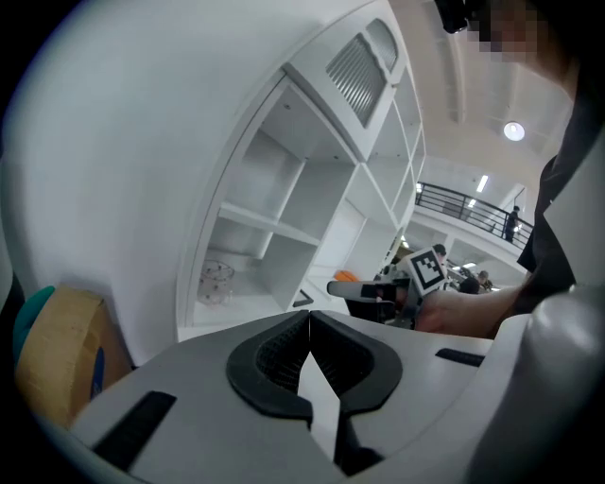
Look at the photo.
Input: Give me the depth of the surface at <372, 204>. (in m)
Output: 0.640 meters
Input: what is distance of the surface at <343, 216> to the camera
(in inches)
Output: 32.3 inches
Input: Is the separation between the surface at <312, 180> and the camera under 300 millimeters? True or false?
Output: false
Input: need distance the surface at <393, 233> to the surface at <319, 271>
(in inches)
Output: 21.6 inches
